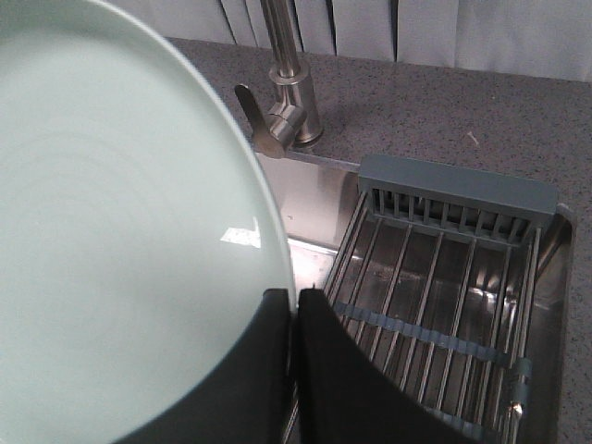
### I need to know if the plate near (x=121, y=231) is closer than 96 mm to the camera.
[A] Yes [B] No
B

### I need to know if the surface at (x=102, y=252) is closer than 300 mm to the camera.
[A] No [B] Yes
B

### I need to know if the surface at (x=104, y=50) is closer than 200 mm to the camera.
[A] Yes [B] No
A

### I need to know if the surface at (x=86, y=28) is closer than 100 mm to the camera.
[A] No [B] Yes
A

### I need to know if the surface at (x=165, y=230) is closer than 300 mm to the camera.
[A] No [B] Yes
B

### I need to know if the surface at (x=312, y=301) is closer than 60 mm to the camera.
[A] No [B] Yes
A

